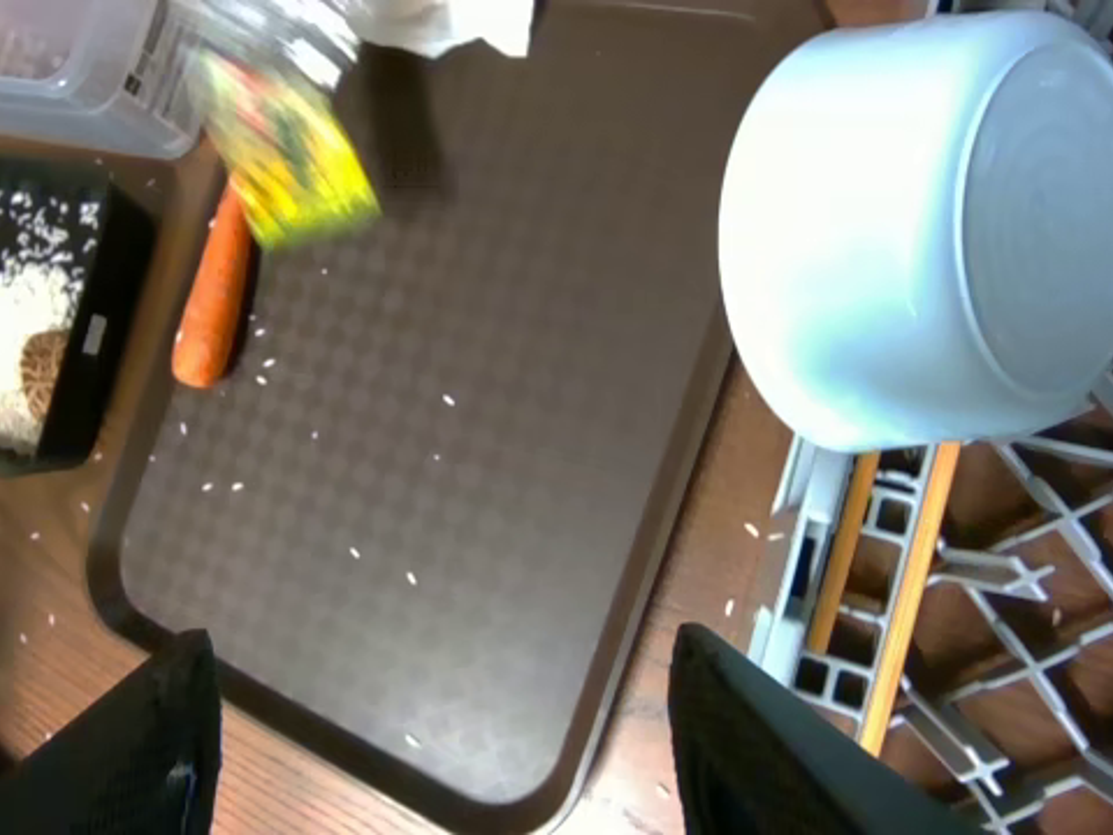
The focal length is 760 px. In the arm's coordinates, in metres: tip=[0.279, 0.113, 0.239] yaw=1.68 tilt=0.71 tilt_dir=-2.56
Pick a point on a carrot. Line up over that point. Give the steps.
Carrot: pixel (214, 305)
Where the gripper would land: (664, 598)
Gap right in the picture ≈ -0.225 m
Gap up in the picture ≈ 0.150 m
Picture right, in the arm's axes = (cos(yaw), sin(yaw)) = (cos(1.68), sin(1.68)) = (-0.109, 0.994)
Picture up, in the arm's axes = (-sin(yaw), cos(yaw)) = (-0.994, -0.109)
Move = gap right × picture right + gap up × picture up = -0.225 × (-0.109, 0.994) + 0.150 × (-0.994, -0.109) = (-0.125, -0.240) m
Target = tip + move = (0.279, 0.113) + (-0.125, -0.240) = (0.154, -0.127) m
Distance to move = √((-0.125)² + (-0.240)²) = 0.271 m
Lined up to begin with (within 0.02 m)? 0.271 ≥ 0.02, so no
